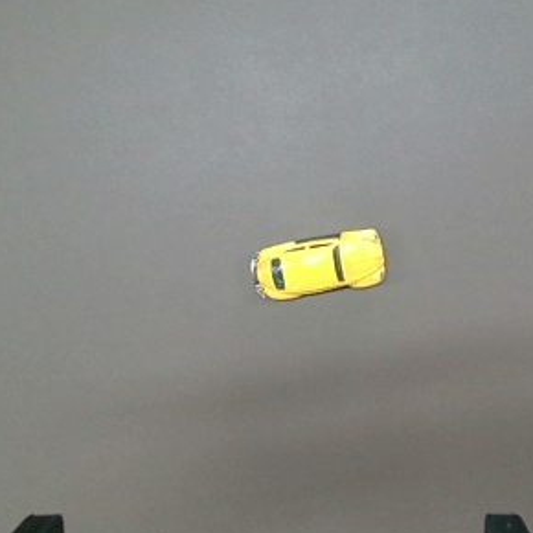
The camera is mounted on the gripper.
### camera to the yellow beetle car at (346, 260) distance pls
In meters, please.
About 0.580 meters.

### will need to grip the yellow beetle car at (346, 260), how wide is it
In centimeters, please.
That'd be about 4.5 centimeters.

